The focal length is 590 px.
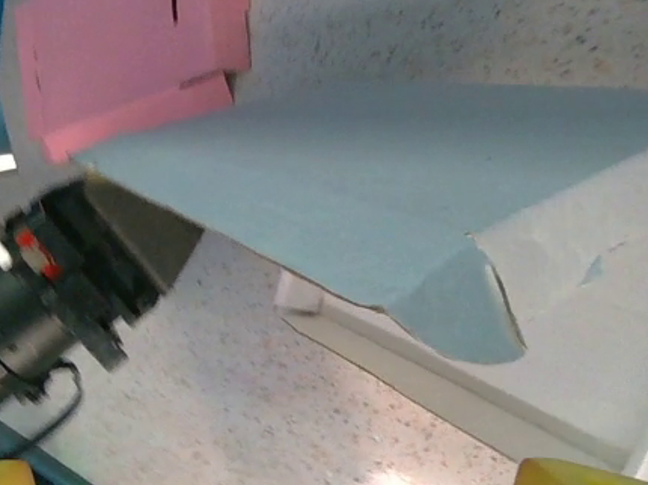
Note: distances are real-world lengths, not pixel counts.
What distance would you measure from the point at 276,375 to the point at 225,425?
0.192 ft

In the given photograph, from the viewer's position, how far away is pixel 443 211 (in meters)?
0.140

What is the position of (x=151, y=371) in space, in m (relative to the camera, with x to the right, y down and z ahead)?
(-0.134, 0.100, 0.443)

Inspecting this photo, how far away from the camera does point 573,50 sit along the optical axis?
0.950 ft

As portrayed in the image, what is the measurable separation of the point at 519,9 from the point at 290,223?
21.7 cm

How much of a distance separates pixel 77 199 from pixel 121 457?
0.299 m

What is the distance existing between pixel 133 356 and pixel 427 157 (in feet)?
1.168

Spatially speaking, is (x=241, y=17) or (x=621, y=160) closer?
(x=621, y=160)

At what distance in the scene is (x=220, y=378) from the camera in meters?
0.400

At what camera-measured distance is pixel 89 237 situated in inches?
9.34

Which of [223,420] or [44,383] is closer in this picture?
[44,383]

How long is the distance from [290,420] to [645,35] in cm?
27.2

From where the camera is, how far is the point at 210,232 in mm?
417

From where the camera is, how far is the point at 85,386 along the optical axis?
1.617 feet

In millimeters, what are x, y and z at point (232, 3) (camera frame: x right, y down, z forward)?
(-63, -164, 408)

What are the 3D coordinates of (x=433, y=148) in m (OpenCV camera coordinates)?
(0.032, -0.028, 0.180)

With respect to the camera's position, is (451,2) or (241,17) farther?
(241,17)

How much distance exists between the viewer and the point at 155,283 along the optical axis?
25.3cm

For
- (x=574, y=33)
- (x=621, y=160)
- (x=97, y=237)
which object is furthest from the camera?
(x=574, y=33)

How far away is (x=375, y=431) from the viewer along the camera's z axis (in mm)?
330

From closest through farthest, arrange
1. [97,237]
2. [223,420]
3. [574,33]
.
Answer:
1. [97,237]
2. [574,33]
3. [223,420]

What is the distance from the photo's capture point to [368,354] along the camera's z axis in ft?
1.104

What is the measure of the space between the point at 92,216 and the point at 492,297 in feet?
0.567
